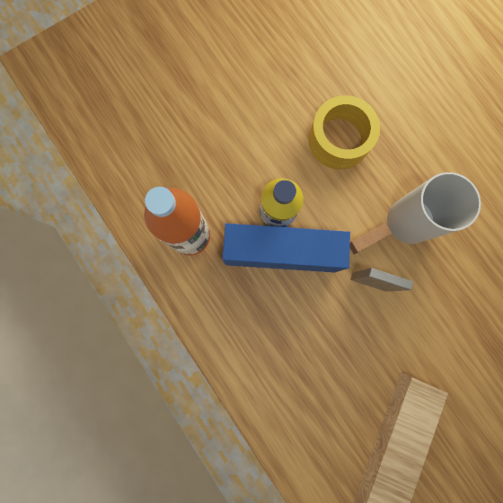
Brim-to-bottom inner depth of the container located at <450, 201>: 11.7cm
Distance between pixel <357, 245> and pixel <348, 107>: 22.4cm
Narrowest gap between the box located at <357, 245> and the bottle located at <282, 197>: 9.6cm
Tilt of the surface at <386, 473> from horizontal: 0 deg
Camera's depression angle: 82 deg
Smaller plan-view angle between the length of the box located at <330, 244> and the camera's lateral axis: 4 deg
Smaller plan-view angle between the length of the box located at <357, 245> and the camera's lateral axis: 29 deg
